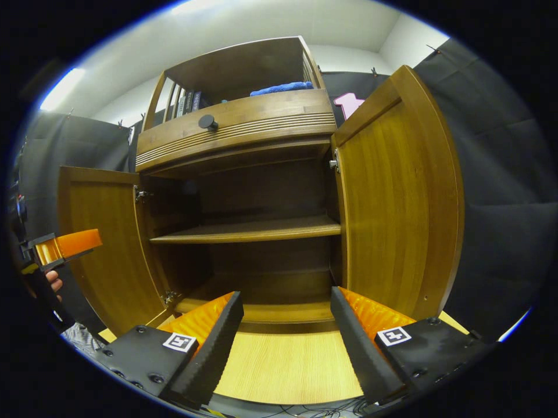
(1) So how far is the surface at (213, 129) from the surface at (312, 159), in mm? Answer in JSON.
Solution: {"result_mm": 474}
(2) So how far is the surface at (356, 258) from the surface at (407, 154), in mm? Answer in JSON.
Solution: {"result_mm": 275}
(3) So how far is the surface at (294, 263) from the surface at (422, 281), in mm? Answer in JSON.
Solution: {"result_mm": 768}
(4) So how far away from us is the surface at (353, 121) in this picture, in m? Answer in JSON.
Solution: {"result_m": 0.266}
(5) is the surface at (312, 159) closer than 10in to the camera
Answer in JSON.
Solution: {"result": false}
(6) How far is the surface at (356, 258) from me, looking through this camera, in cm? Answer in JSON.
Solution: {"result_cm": 35.5}
